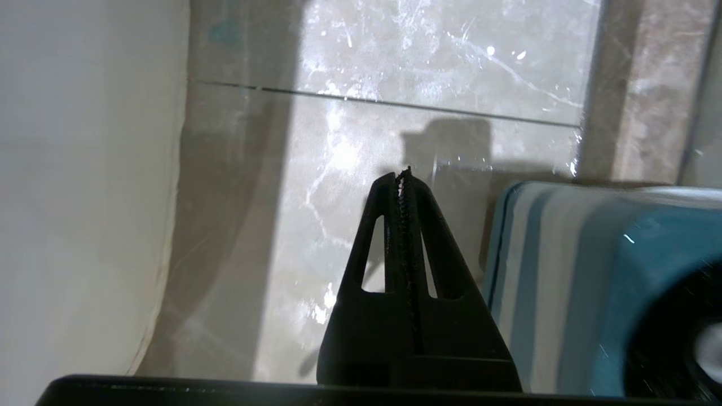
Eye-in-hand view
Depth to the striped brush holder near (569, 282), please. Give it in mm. 147 mm
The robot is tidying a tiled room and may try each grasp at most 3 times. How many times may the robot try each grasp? At most 3 times
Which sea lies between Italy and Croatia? The Adriatic Sea lies between Italy and Croatia.
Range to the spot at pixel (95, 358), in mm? 246 mm
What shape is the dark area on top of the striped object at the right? It looks round, though part of it is cut off by the edge of the photo.
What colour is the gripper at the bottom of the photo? Black
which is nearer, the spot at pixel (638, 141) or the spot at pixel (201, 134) the spot at pixel (638, 141)
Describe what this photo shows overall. The camera looks down past a gripper at a shiny tiled floor with bright reflections and shadows. A striped object stands at the lower right, and a smooth pale surface runs along the left side.
